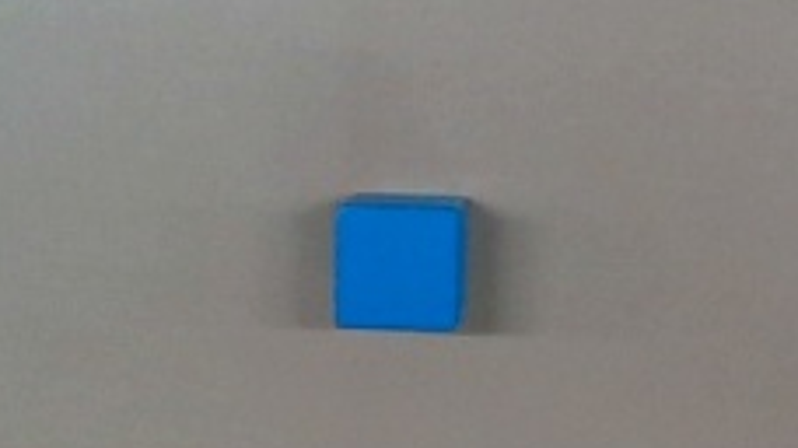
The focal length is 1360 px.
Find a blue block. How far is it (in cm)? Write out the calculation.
Pixel: (400, 264)
Opposite edges: (334, 264), (467, 264)
Apparent size = 467 - 334 = 133 px
Physical size ≈ 5.2 cm
Depth = focal length · physical size / apparent size = 1360 · 5.2 / 133 = 53.2 cm
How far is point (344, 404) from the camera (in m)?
0.592
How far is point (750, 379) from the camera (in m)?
0.585
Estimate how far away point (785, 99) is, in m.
0.563
